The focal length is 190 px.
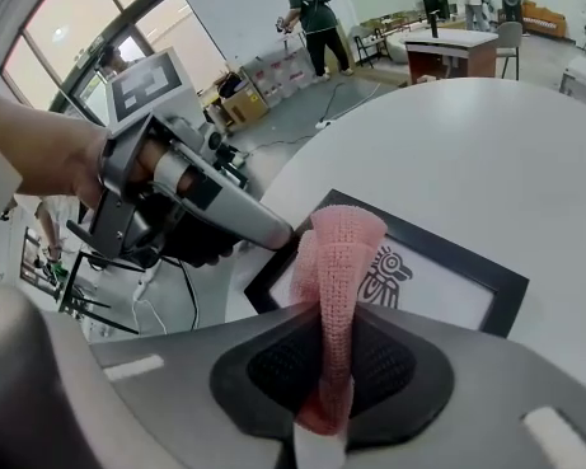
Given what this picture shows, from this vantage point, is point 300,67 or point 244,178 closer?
point 244,178

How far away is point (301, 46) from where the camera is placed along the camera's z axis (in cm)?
213.5

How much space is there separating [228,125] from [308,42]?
1.71 metres

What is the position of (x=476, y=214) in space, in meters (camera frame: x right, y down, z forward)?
(0.127, -0.010, 0.097)

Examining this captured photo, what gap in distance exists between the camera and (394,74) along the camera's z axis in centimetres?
173.3

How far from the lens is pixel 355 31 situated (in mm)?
2184

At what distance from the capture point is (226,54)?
2297mm

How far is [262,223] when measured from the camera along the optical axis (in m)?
0.14

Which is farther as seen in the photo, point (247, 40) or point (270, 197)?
point (247, 40)

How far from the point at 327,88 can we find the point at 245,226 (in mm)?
2722

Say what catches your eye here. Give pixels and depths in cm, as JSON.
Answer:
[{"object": "cloth", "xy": [333, 271], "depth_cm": 7.8}]

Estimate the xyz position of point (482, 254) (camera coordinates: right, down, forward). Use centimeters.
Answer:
(11.7, 1.7, 8.6)

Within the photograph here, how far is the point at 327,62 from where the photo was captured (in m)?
2.29

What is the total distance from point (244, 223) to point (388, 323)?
110 mm

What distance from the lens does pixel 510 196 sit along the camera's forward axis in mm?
84

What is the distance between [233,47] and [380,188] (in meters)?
3.72

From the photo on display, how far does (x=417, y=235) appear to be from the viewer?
10.9cm

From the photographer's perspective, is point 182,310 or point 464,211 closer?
point 464,211
